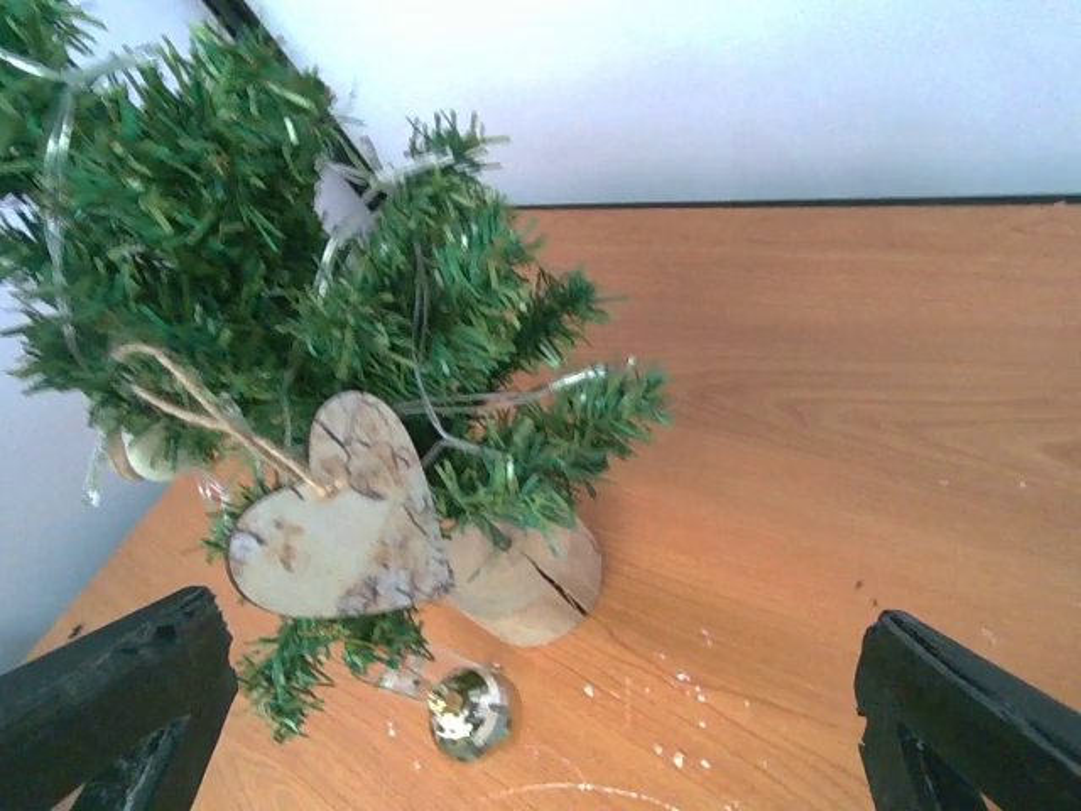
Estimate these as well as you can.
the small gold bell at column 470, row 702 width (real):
0.032 m
